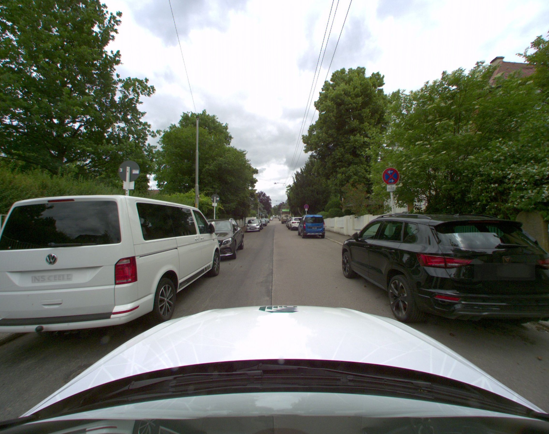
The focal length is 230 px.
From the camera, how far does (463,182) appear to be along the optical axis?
21.9 ft

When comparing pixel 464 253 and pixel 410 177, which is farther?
pixel 410 177

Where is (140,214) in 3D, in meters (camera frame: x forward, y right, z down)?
(3.15, -1.82, -0.03)

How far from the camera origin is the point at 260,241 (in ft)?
51.3

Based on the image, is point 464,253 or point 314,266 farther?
point 314,266

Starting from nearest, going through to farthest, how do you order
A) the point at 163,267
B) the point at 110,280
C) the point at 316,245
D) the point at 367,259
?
1. the point at 110,280
2. the point at 163,267
3. the point at 367,259
4. the point at 316,245

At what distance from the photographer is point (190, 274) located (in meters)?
4.63

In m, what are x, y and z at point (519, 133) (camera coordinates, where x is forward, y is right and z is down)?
(5.74, 6.00, -2.03)

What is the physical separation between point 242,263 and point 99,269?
5470 millimetres

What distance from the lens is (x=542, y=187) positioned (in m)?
4.91

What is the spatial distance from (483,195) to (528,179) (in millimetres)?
1260

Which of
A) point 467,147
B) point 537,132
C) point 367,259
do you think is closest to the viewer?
point 367,259

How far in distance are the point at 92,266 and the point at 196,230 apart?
2.46 meters

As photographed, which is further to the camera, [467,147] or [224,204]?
[224,204]

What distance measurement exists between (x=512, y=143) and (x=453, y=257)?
16.0 ft

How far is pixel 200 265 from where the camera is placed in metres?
5.27

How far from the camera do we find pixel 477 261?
9.45 feet

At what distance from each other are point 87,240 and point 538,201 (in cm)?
861

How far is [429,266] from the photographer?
3.06 meters

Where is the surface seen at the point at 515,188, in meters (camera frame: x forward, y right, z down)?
(5.70, 5.86, -0.68)

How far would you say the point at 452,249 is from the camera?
116 inches

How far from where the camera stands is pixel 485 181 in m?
6.38

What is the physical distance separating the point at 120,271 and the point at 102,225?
24.7 inches
